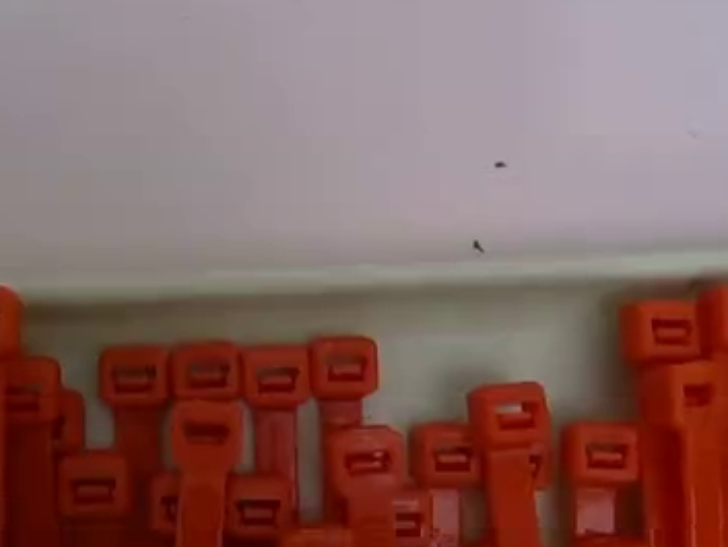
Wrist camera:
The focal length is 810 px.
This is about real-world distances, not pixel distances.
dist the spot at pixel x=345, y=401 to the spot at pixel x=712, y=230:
0.07 m.
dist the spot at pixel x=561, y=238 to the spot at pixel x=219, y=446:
0.06 m.
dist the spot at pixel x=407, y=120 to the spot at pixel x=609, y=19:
0.04 m.
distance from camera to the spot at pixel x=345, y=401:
0.11 m.
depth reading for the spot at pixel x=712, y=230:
0.13 m.
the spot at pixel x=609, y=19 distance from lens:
0.14 m.
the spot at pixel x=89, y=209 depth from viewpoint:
0.11 m.
